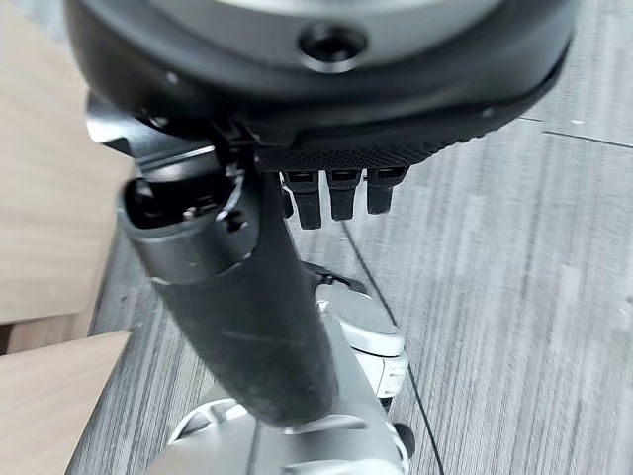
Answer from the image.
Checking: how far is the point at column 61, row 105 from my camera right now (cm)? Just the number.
46.1
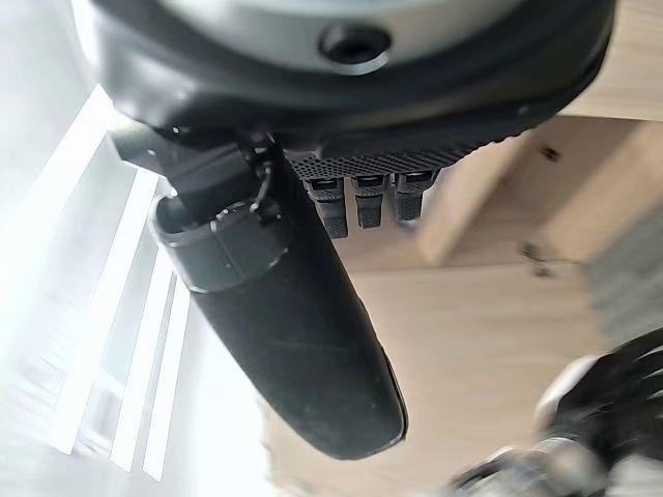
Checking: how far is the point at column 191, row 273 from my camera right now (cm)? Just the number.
6.1
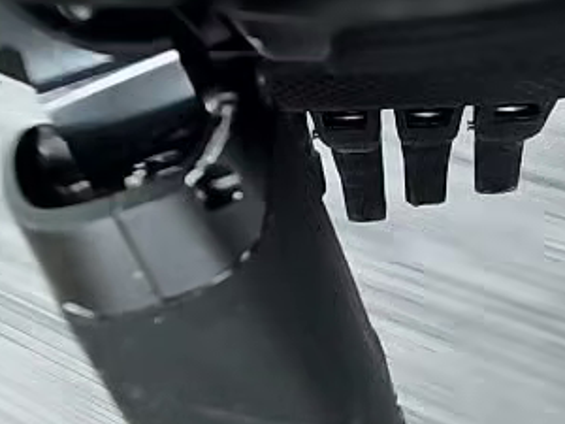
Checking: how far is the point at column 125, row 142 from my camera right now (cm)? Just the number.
6.3
